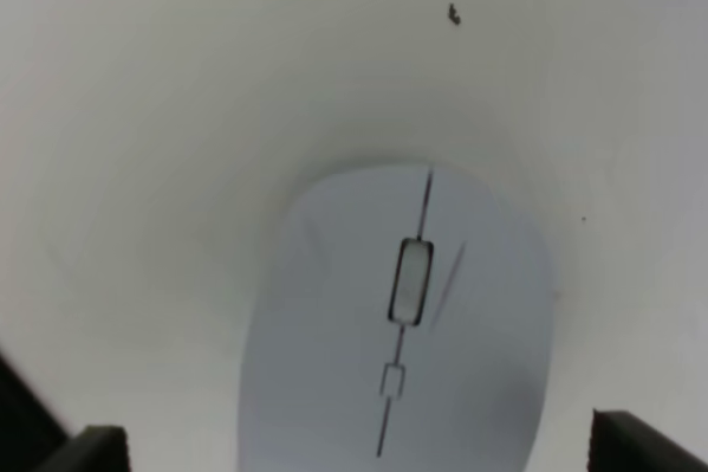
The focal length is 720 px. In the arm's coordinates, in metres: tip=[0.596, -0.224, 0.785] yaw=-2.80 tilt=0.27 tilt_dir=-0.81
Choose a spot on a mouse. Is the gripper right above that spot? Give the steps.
Mouse: at (397, 368)
Going straight down, the gripper lands at: (363, 378)
Gap right in the picture ≈ 0.007 m
Gap up in the picture ≈ 0.003 m
Picture right, in the arm's axes = (cos(yaw), sin(yaw)) = (cos(-2.80), sin(-2.80)) = (-0.942, -0.335)
Picture up, in the arm's axes = (-sin(yaw), cos(yaw)) = (0.335, -0.942)
Move = gap right * picture right + gap up * picture up = 0.007 * (-0.942, -0.335) + 0.003 * (0.335, -0.942) = (-0.006, -0.005) m
Target = tip + move = (0.596, -0.224) + (-0.006, -0.005) = (0.590, -0.229) m
Length of the move = sqrt((-0.006)^2 + (-0.005)^2) = 0.008 m
Lined up (within 0.02 m)? 0.008 < 0.02, so yes
